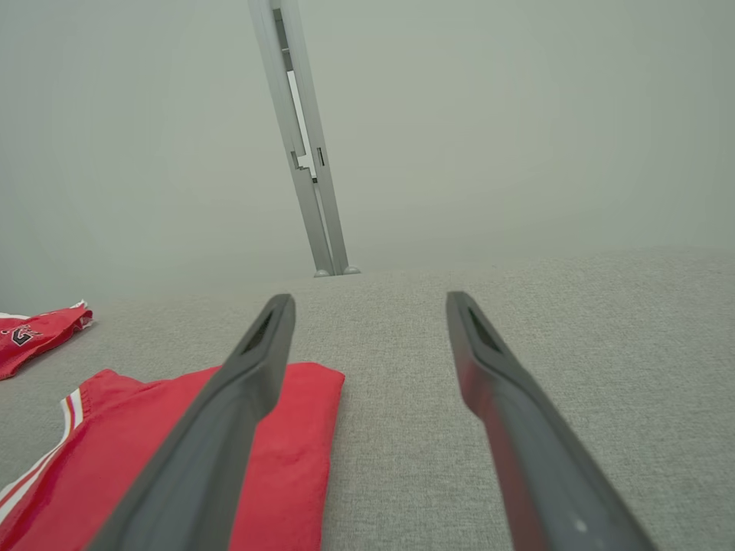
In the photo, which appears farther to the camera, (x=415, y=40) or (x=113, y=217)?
(x=113, y=217)

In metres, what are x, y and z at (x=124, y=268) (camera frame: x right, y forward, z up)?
(-0.590, 0.894, 0.018)

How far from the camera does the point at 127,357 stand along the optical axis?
0.40 m

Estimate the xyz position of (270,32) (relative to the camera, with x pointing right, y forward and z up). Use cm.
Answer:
(-17.2, 65.7, 43.2)

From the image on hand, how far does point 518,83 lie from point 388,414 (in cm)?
63.0

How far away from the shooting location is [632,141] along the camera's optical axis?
680 mm

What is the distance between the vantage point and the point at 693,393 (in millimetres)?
251

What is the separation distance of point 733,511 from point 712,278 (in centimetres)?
27.0

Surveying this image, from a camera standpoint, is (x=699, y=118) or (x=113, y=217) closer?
(x=699, y=118)

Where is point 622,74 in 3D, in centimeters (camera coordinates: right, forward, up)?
(43.2, 63.6, 34.0)

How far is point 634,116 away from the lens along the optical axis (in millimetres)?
662

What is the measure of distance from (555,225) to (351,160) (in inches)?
16.68

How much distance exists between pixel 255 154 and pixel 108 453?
2.067 feet

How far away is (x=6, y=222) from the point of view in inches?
34.04

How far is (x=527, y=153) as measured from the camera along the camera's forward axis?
706 millimetres

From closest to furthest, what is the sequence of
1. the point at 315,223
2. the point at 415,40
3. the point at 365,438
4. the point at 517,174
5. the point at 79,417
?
the point at 365,438 < the point at 79,417 < the point at 415,40 < the point at 517,174 < the point at 315,223

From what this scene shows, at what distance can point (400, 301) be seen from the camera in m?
0.41

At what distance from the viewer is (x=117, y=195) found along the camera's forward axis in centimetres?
81.5

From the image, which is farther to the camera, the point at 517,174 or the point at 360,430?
the point at 517,174

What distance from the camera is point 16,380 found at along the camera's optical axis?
0.39 meters

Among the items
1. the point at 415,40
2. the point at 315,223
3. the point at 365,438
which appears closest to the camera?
the point at 365,438

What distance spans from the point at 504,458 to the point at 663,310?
1.166ft

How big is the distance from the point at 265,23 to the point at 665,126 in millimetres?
729
